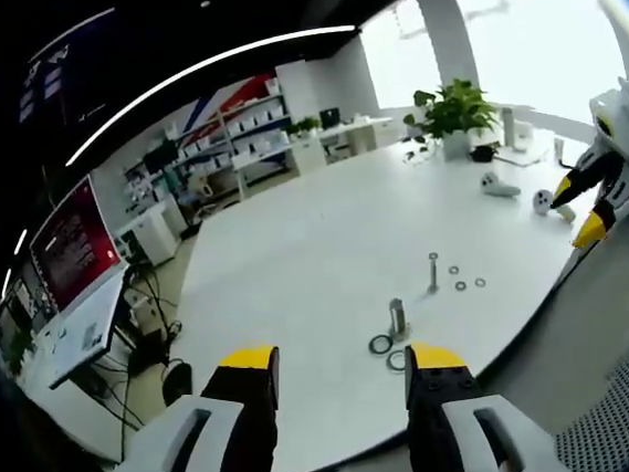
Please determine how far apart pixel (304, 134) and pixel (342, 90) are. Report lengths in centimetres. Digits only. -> 209.5
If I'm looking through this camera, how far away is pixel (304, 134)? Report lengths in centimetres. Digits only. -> 320.7
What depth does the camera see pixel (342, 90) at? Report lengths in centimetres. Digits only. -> 430.2
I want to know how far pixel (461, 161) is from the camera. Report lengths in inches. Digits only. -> 31.9
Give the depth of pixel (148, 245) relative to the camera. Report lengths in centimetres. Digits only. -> 287.0
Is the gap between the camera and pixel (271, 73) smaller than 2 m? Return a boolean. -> false
